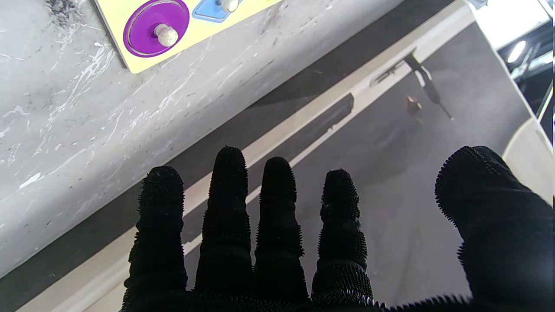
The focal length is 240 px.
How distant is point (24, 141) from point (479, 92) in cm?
115.1

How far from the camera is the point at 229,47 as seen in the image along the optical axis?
0.258m

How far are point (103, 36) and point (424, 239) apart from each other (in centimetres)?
80.3

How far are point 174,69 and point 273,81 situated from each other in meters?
0.318

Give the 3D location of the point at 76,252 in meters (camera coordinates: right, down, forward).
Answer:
(-0.333, 0.159, 0.394)

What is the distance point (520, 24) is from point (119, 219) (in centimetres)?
477.1

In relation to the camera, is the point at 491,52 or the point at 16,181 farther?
the point at 491,52

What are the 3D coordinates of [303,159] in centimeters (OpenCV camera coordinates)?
(7.2, 0.2, 58.4)

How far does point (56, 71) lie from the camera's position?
5.48 inches

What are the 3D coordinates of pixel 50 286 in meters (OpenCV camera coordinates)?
(-0.358, 0.204, 0.371)

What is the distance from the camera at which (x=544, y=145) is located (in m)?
0.920

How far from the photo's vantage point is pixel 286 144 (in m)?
0.575

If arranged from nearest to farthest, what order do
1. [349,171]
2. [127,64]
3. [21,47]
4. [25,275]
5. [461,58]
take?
[21,47] < [127,64] < [25,275] < [349,171] < [461,58]

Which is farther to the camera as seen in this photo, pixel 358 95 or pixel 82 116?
pixel 358 95

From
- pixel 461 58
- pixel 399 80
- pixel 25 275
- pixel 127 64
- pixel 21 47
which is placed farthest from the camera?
pixel 461 58

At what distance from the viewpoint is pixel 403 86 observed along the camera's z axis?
717 millimetres

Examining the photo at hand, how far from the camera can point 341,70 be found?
2.117ft

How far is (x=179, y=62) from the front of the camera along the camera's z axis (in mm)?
218

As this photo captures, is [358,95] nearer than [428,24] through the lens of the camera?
Yes

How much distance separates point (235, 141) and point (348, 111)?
12.72 inches

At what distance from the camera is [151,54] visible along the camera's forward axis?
0.177m

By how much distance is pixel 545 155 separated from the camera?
0.912 meters

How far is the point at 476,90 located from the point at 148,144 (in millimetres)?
1044
